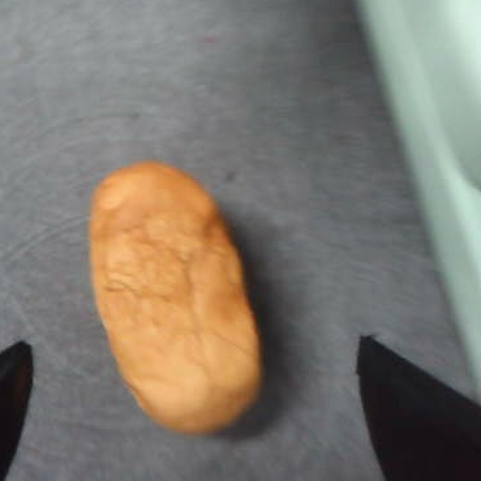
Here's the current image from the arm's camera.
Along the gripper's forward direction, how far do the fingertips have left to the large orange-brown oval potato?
2.5 inches

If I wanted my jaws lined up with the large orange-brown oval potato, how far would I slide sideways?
0.4 inches left

